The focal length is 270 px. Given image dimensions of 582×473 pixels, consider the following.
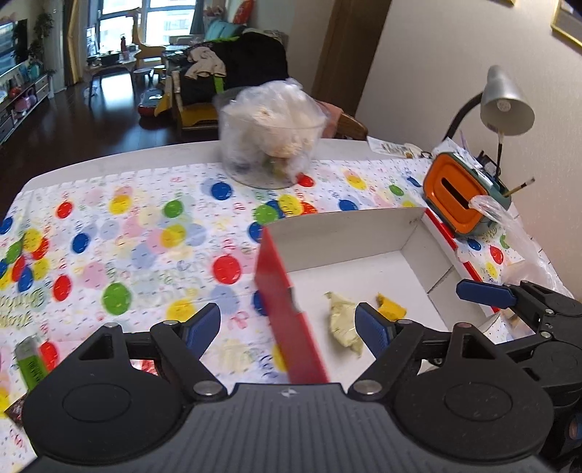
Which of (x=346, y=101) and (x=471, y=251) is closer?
(x=471, y=251)

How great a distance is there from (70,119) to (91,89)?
0.509 metres

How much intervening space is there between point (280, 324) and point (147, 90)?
3495mm

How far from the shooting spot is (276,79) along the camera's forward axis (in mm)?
1740

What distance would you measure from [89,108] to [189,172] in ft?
9.865

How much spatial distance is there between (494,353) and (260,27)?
2892mm

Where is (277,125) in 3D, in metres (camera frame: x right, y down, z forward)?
(-0.017, -0.190, 0.414)

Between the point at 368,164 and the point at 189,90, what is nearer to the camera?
the point at 368,164

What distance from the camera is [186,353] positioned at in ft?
0.247

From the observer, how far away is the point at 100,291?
31.4 cm

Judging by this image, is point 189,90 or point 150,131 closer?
point 189,90

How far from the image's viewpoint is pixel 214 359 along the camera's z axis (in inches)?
11.62

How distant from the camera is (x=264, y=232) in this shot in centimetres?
30.8

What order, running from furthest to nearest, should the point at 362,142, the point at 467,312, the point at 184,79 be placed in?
the point at 184,79 → the point at 362,142 → the point at 467,312

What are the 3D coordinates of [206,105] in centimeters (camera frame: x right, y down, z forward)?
(-58.6, -98.8, 172.5)

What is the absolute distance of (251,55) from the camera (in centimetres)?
157.1

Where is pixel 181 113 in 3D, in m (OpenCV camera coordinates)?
(-0.772, -0.934, 1.705)

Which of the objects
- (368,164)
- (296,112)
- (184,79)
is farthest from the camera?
(184,79)

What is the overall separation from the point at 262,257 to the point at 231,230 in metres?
0.129

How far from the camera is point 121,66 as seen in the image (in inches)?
86.31

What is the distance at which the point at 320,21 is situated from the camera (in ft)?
5.187

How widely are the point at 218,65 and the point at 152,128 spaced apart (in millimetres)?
888

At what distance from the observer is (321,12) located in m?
1.521
